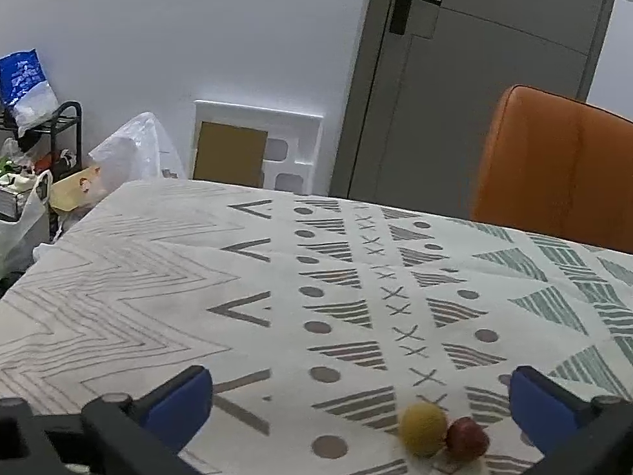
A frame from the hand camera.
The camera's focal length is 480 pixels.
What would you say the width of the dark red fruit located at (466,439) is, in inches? 0.9in.
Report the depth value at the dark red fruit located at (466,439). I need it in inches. 9.2in.
